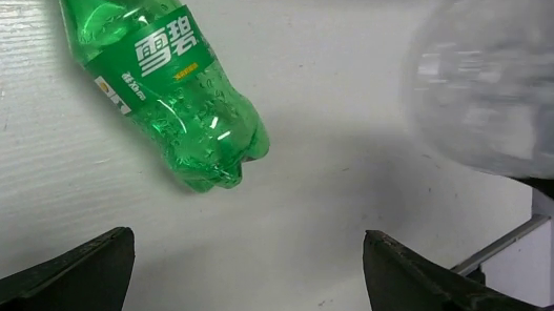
Query: Within 1.6 inches, is the end effector aimed at the green bottle? Answer yes or no.
Result: No
Query: How far past the fingertips, in the pointing direction, is the green bottle?
Result: Approx. 3.7 inches.
